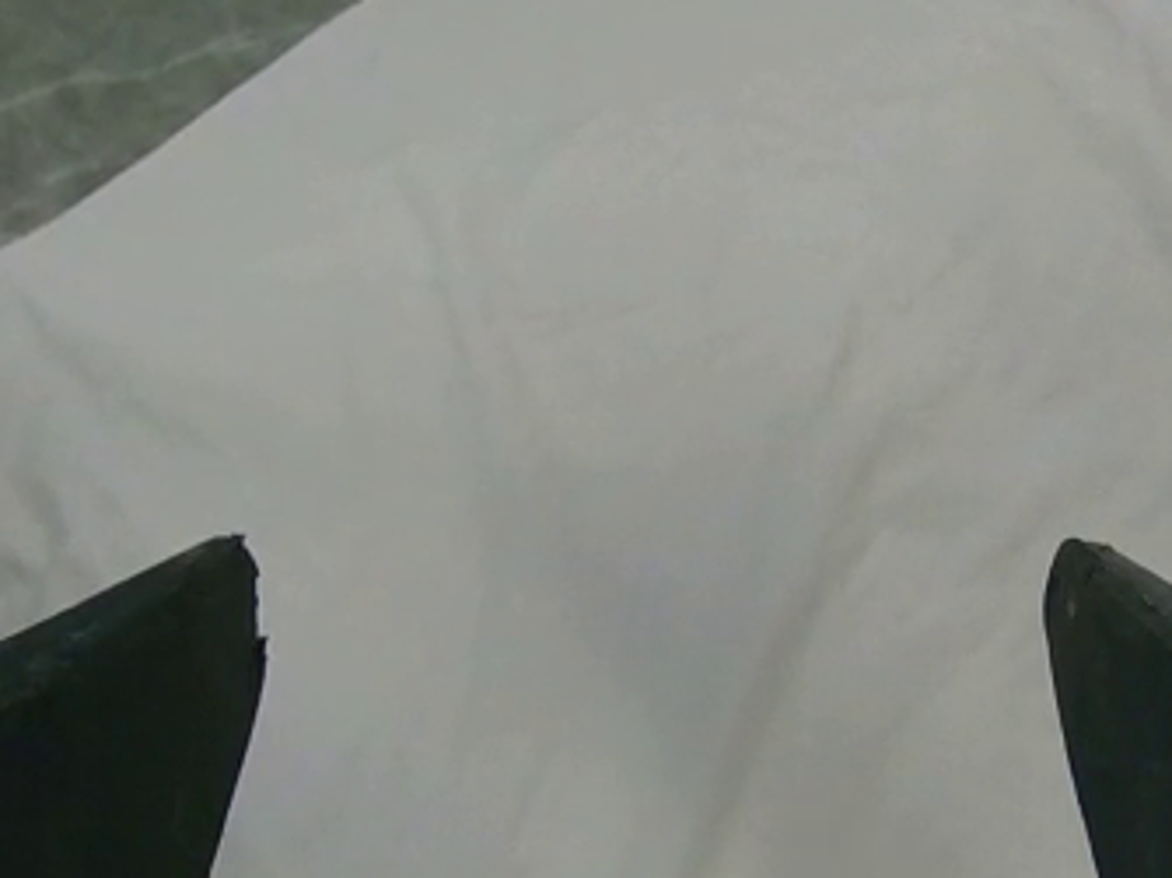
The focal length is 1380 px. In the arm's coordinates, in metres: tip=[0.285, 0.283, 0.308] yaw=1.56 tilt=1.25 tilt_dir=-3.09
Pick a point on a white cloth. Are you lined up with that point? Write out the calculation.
White cloth: pixel (1040, 113)
Spot straight below the gripper: (877, 811)
Error right in the image: about 0.067 m
Error up in the image: about 0.236 m
Image right, in the arm's axes = (cos(yaw), sin(yaw)) = (cos(1.56), sin(1.56)) = (0.011, 1.000)
Image up, in the arm's axes = (-sin(yaw), cos(yaw)) = (-1.000, 0.011)
Move = error right * image right + error up * image up = 0.067 * (0.011, 1.000) + 0.236 * (-1.000, 0.011) = (-0.235, 0.070) m
New position = tip + move = (0.285, 0.283) + (-0.235, 0.070) = (0.050, 0.353) m
Distance to move = sqrt((-0.235)^2 + 0.070^2) = 0.245 m
Lined up (within 0.02 m)? 0.245 >= 0.02, so no
